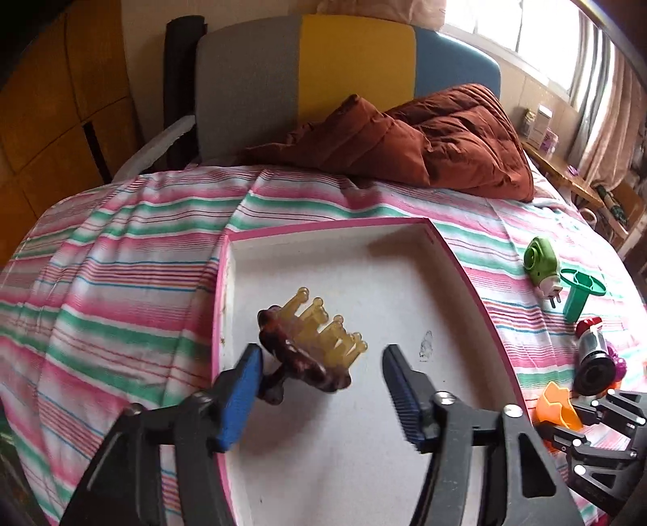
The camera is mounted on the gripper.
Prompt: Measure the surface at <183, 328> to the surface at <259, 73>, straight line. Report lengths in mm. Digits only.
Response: 814

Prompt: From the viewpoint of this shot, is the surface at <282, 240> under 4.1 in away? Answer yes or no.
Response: no

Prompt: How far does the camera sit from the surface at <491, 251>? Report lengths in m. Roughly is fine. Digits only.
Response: 0.25

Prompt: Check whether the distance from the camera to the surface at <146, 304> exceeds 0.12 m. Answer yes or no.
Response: yes

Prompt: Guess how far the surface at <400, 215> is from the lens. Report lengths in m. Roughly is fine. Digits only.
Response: 0.26

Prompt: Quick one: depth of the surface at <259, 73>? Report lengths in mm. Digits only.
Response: 565

